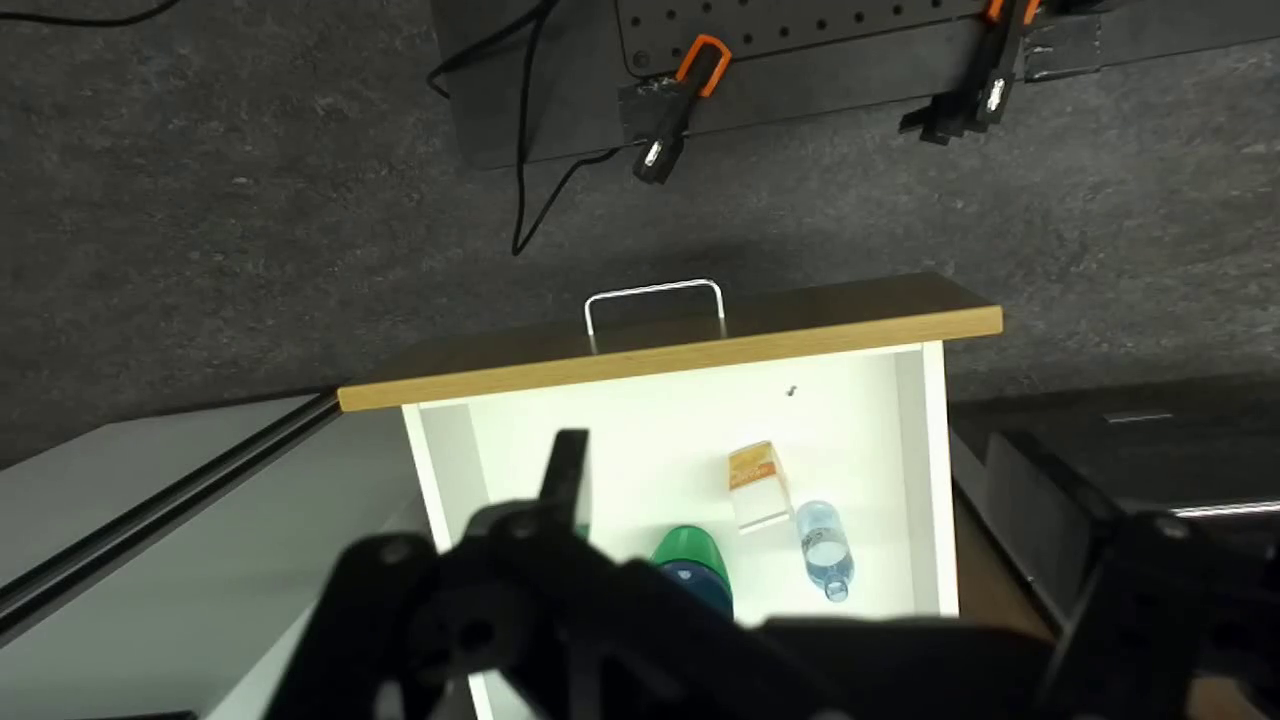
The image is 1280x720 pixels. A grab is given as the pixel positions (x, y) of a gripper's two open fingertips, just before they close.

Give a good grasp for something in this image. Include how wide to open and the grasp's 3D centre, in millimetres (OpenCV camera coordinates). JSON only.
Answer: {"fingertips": [[785, 568], [879, 558]], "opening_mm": 70, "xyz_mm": [144, 152, 555]}

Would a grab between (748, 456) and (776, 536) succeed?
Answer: Yes

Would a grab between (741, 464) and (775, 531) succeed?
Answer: Yes

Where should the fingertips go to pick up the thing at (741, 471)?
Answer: [[710, 505], [810, 482]]

